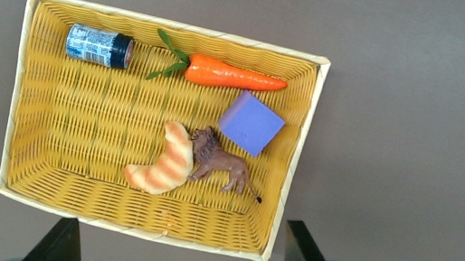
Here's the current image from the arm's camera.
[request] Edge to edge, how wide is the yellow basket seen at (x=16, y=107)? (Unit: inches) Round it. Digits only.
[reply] 15
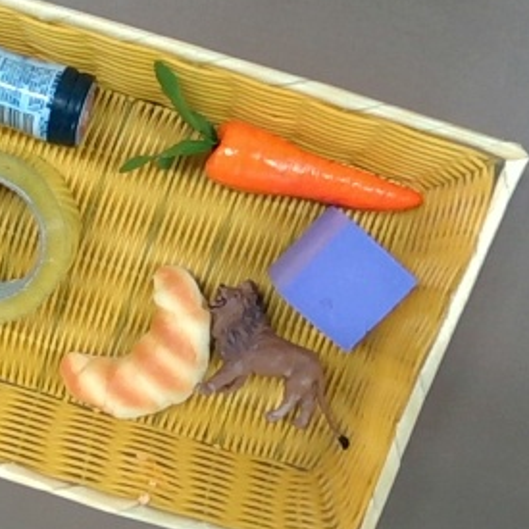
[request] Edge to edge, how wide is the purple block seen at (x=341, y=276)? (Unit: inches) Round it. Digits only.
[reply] 3
